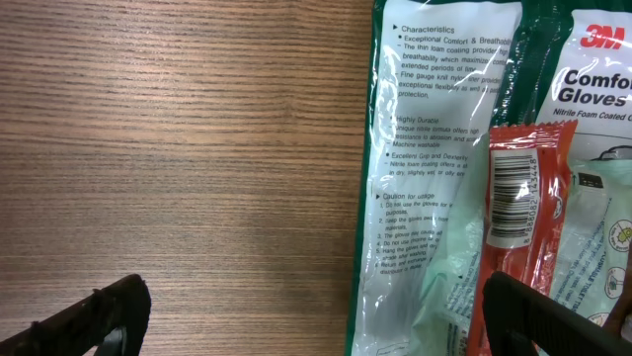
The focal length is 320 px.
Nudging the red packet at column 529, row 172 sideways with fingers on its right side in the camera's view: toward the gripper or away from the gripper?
toward the gripper
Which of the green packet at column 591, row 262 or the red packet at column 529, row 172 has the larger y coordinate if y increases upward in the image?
the red packet
